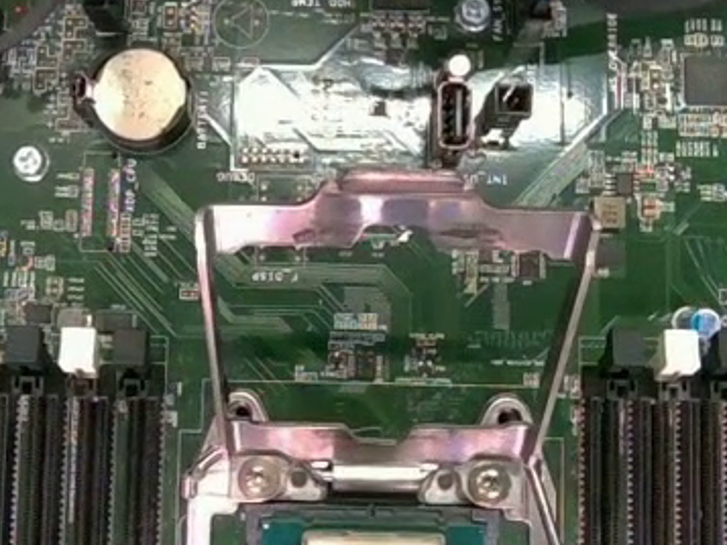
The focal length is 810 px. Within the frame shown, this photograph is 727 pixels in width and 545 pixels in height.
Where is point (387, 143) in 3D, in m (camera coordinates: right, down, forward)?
(0.005, -0.028, 0.177)

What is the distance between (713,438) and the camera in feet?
0.55

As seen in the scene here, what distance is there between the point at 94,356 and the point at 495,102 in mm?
95

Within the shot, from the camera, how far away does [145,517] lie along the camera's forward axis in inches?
6.41

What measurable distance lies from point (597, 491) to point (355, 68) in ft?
0.34

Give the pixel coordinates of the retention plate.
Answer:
[389,208]

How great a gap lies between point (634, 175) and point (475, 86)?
4.0 centimetres

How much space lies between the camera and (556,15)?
0.18 meters

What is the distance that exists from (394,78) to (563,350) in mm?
69

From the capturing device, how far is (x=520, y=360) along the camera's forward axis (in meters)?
0.17

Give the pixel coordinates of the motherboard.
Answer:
(349,116)

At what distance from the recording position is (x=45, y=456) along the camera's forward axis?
162mm

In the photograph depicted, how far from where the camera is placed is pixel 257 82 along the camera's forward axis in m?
0.18

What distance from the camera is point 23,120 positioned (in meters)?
0.17

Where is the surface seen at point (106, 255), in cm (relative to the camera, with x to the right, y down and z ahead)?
(-5.5, -0.4, 17.2)

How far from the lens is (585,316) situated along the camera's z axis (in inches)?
6.90
